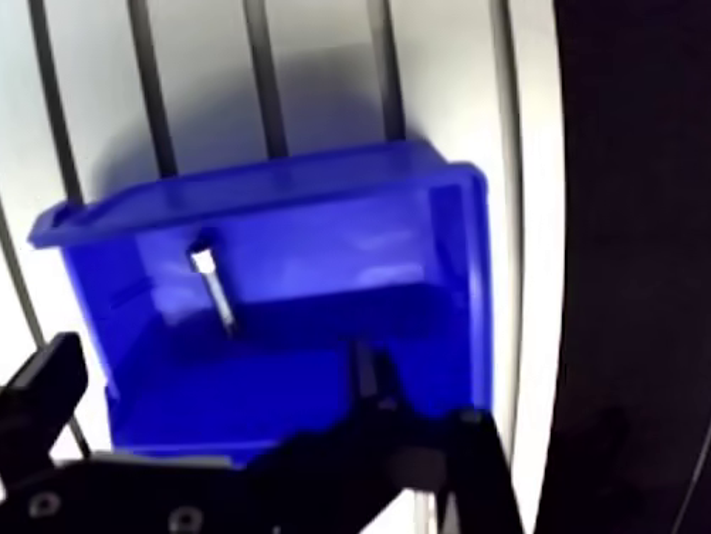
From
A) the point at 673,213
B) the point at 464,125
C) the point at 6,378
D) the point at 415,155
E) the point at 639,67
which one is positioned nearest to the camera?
the point at 415,155

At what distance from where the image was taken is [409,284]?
24.6cm

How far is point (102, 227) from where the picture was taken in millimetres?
165

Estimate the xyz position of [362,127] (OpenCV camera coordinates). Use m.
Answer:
(0.003, -0.058, 0.223)

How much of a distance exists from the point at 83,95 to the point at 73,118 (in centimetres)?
1.2

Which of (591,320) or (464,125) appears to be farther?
(591,320)

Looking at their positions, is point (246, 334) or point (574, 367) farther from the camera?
point (574, 367)

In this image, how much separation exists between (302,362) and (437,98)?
12.8 centimetres

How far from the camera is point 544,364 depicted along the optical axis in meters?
0.27

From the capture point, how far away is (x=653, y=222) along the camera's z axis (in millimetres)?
1201

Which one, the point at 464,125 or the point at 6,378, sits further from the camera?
the point at 6,378

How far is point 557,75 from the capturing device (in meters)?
0.21

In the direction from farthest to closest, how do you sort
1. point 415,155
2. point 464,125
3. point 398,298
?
point 398,298, point 464,125, point 415,155

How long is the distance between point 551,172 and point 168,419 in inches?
7.81

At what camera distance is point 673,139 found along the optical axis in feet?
3.68

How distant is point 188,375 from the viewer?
241mm

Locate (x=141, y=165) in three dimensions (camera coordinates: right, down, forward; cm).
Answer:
(-9.5, -4.6, 22.7)

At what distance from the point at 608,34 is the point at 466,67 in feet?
3.46

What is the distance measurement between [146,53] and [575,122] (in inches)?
42.76

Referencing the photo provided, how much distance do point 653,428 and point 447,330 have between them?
5.218 feet

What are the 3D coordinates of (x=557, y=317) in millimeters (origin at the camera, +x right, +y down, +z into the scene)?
(99, 24, 254)

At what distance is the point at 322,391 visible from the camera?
0.730 ft

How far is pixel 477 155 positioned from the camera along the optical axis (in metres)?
0.23
